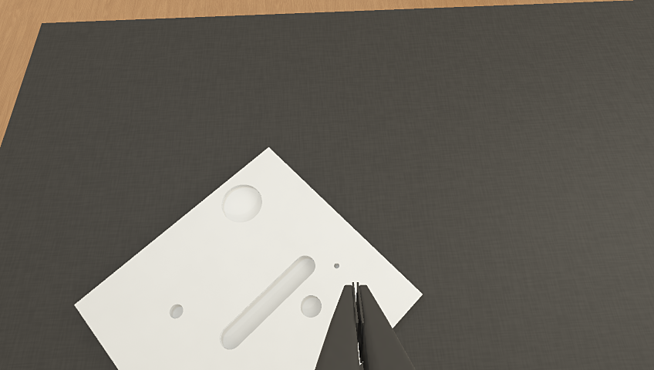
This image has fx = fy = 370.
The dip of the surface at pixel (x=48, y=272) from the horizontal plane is 0°.
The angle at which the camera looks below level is 67°.
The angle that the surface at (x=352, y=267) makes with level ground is 0°.
